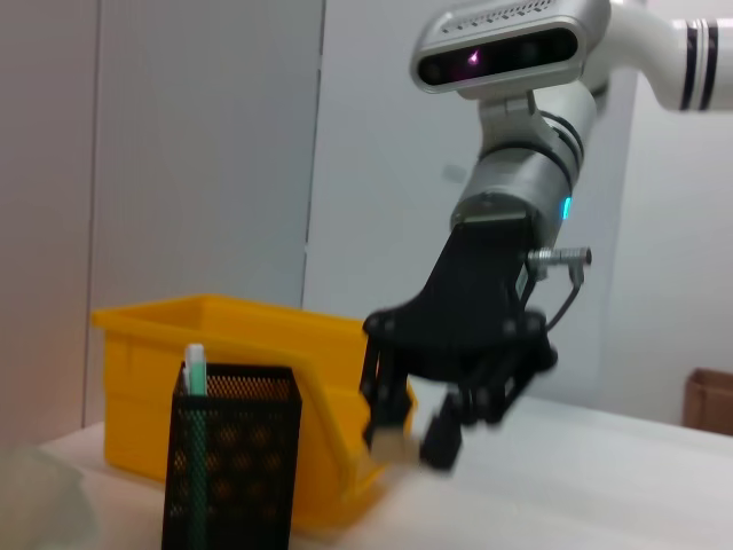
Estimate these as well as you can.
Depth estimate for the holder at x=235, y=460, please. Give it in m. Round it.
0.39 metres

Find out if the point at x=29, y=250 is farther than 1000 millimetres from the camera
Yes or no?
no

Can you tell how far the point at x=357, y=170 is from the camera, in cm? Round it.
94 centimetres

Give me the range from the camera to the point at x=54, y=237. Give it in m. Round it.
0.55 metres

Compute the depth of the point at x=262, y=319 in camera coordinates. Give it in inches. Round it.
24 inches

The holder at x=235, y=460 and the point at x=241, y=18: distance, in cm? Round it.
53 centimetres

